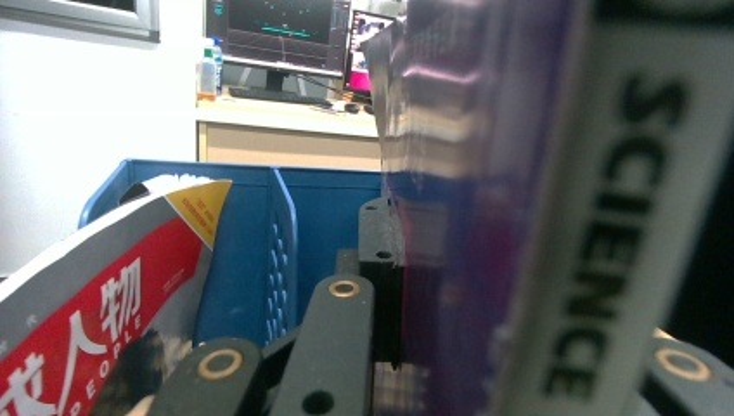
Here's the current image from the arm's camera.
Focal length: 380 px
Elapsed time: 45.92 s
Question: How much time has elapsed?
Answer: The elapsed time is 45.92 s.

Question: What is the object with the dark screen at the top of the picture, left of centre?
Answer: A computer monitor

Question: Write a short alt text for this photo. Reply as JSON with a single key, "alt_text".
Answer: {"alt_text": "Close-up from a gripper camera showing magazines and a blue bin, with a desk and computer monitors in the background."}

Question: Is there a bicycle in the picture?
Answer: No, there is no bicycle in the picture.

Question: Find the distance between the point at [243, 286] and the camera. (in cm)
Answer: 26.4 centimeters.

